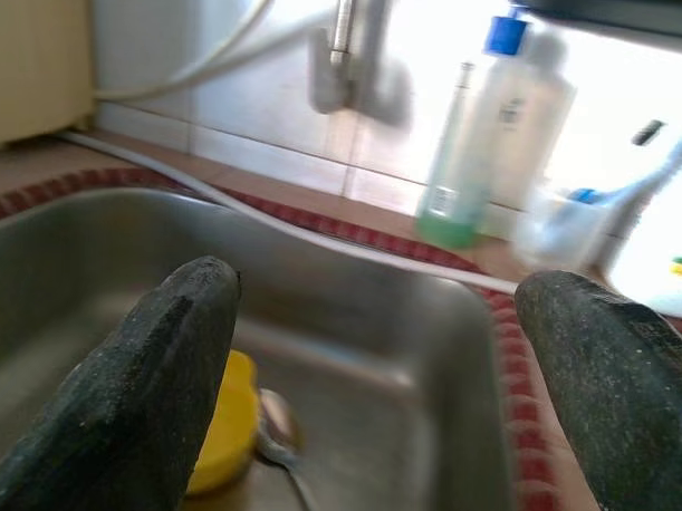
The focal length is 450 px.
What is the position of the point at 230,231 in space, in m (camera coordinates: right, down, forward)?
(-0.109, -0.024, 0.438)

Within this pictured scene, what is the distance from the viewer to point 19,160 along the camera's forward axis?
41.9 cm

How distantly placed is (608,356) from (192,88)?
0.506 m

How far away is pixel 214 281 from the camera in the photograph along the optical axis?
0.289ft

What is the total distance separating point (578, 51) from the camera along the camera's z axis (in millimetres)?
395

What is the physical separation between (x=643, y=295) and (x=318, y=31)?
1.206 ft

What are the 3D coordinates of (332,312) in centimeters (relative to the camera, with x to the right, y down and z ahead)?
(-1.0, 5.8, 45.3)

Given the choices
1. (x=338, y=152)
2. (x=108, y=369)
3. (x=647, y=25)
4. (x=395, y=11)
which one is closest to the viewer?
(x=108, y=369)

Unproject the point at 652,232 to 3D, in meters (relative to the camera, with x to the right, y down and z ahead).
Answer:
(0.270, -0.020, 0.389)

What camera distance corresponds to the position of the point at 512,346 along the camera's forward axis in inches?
12.65

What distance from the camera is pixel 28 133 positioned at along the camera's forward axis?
0.417 meters

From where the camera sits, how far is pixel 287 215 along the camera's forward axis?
1.442 ft

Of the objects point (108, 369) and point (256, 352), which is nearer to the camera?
point (108, 369)

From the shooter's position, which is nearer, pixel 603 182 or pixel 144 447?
pixel 144 447

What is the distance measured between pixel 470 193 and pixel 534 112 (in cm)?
10.4

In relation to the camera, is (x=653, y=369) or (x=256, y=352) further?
(x=256, y=352)

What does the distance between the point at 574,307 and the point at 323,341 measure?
40.2 centimetres

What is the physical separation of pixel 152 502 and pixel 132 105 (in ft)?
1.770

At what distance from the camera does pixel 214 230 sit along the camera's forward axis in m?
0.442

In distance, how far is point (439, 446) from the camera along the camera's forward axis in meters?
0.378

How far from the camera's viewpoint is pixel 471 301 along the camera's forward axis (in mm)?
388

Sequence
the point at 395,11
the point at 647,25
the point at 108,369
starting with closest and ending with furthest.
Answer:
the point at 108,369
the point at 647,25
the point at 395,11

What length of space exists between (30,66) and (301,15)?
0.255 metres
